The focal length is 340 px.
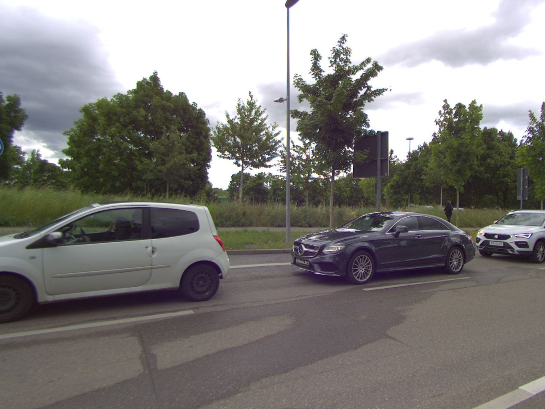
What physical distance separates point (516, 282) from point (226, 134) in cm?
1501

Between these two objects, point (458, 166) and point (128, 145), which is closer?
point (458, 166)

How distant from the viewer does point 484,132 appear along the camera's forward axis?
32786 millimetres

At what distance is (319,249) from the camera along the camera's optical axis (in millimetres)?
6610

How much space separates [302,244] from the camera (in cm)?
687

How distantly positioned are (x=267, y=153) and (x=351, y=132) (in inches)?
315

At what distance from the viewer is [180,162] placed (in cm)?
1938

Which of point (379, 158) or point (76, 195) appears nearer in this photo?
point (379, 158)

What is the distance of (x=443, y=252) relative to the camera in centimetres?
752

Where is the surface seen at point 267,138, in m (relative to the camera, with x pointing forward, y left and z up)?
(19.19, 0.24, 3.62)

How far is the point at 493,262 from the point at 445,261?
2517 mm

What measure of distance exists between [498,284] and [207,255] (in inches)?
220

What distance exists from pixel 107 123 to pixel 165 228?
19.1 meters

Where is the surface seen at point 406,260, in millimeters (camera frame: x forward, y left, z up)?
(7211, -2967, -1193)

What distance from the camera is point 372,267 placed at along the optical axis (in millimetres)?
6661

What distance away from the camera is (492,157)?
102ft

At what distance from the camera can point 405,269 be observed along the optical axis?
7.70m

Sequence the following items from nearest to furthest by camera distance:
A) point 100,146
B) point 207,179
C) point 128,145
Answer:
point 100,146
point 128,145
point 207,179

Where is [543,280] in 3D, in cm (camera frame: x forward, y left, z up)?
(672, -573, -154)

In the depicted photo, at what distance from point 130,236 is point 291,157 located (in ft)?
63.7

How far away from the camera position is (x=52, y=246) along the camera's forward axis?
442 cm

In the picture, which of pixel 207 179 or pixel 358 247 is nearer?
pixel 358 247

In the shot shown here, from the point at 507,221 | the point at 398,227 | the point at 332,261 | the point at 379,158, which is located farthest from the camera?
the point at 379,158
